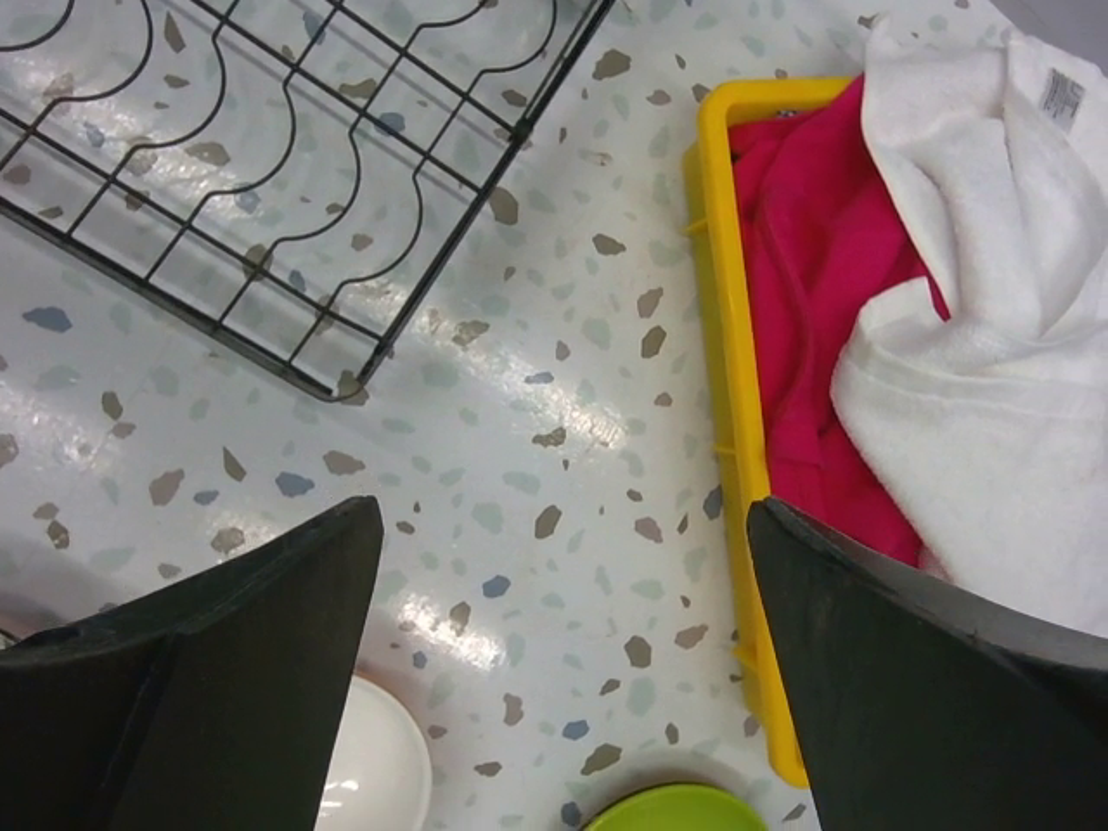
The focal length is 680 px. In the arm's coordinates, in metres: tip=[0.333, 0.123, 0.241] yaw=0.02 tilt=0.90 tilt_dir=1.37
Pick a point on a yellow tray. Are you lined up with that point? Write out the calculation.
Yellow tray: at (727, 345)
Spot straight below the gripper: (457, 455)
Error right in the picture ≈ 0.129 m
Error up in the picture ≈ 0.056 m
Picture right, in the arm's axes = (cos(yaw), sin(yaw)) = (cos(0.02), sin(0.02)) = (1.000, 0.020)
Picture up, in the arm's axes = (-sin(yaw), cos(yaw)) = (-0.020, 1.000)
Move = error right × picture right + error up × picture up = 0.129 × (1.000, 0.020) + 0.056 × (-0.020, 1.000) = (0.128, 0.059) m
Goal = tip + move = (0.333, 0.123) + (0.128, 0.059) = (0.461, 0.182) m
Distance to move = √(0.128² + 0.059²) = 0.141 m
Lined up (within 0.02 m)? 0.141 ≥ 0.02, so no
